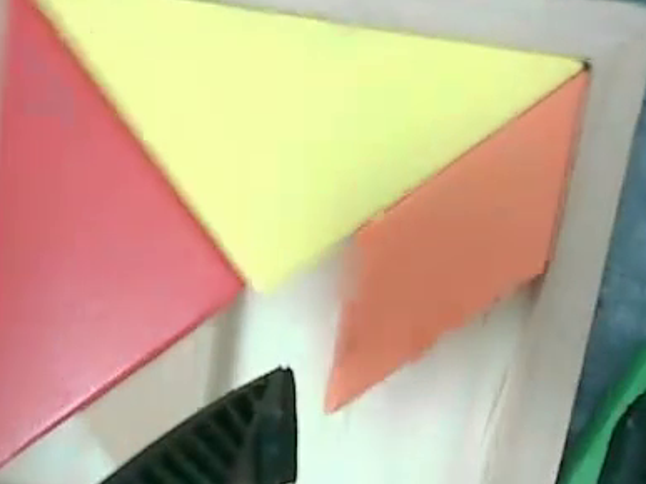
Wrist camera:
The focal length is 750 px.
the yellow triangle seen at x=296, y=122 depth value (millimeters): 133
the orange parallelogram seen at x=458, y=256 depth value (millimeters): 134
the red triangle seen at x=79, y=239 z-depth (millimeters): 138
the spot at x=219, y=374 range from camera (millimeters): 143
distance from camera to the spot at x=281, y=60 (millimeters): 132
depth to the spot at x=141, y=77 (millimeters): 134
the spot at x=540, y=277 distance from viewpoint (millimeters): 138
